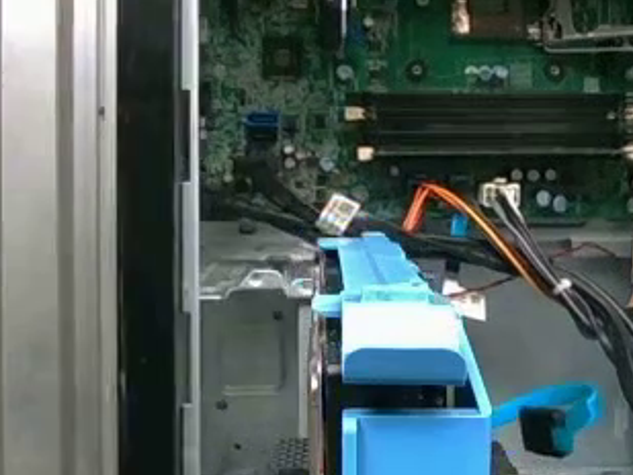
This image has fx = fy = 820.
Input: Is the spot at pixel (125,314) nearer to the camera than the spot at pixel (17,371), or the other way round?
Output: spot at pixel (125,314)
Input: Determine whether the spot at pixel (5,60) is positioned at a distance of less than 27 cm from the camera.
Output: no
Input: What is the depth value of the spot at pixel (216,324), in centimeters? Digits only.
Output: 45
